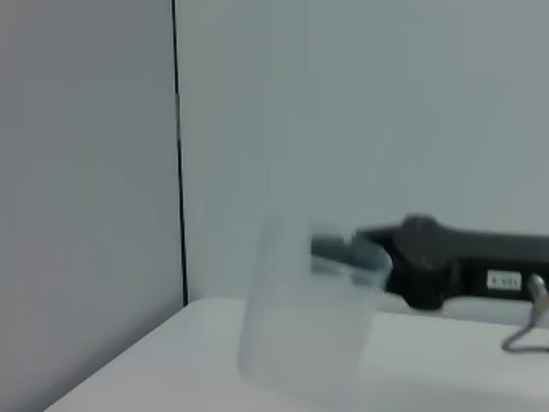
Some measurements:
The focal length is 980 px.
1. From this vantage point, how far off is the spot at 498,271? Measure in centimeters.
around 59.0 centimeters
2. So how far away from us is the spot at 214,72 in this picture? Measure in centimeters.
around 90.0 centimeters
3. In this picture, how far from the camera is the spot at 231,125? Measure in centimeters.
around 90.8 centimeters
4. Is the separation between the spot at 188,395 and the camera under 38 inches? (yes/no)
yes
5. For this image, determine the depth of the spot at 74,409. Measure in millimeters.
around 721 millimeters
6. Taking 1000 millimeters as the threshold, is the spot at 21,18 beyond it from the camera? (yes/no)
no
